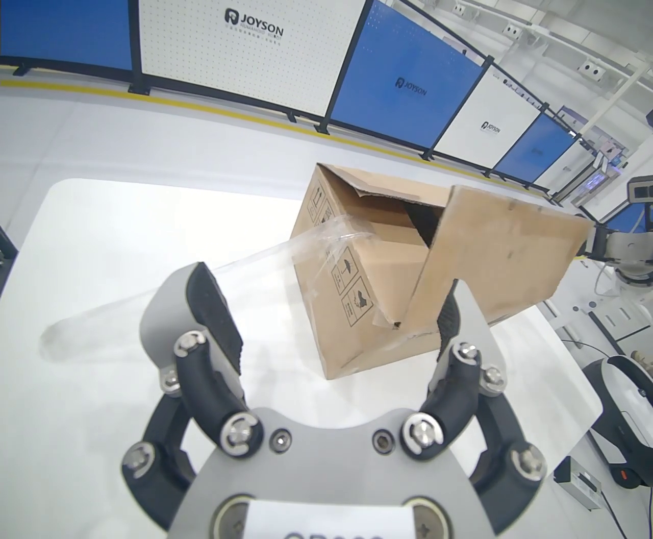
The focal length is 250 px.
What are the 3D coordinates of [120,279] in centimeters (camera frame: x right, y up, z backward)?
(-26.8, -1.3, -29.5)

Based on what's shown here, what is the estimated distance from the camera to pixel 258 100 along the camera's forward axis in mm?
2046

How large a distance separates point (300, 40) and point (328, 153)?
2.772ft

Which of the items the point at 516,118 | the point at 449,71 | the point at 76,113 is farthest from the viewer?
the point at 516,118

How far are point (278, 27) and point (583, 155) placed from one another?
17.376 ft

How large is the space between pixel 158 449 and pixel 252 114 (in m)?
2.567

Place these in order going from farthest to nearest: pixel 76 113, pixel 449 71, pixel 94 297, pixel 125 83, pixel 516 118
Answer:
pixel 516 118 > pixel 449 71 > pixel 125 83 > pixel 76 113 > pixel 94 297

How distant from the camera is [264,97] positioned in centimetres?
204.2

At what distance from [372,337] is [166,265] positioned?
0.968ft

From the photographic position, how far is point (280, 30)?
1.691 m

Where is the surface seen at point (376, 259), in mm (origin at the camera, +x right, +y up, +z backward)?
(46, 11, -255)

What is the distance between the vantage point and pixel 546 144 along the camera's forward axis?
344.1 centimetres

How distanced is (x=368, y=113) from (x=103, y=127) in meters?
2.167

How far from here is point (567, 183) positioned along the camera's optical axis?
4.470m

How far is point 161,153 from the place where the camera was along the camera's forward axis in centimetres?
138.7

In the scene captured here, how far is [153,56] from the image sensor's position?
157.4 cm

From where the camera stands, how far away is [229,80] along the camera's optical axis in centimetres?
185.9

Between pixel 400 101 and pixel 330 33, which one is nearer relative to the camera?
pixel 330 33

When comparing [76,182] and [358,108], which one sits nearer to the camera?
[76,182]

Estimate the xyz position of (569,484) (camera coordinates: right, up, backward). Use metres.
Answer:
(1.069, -0.973, -0.945)

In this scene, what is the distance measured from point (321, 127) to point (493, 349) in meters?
2.726

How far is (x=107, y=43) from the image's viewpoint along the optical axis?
1.417 metres

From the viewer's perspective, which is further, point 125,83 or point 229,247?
point 125,83
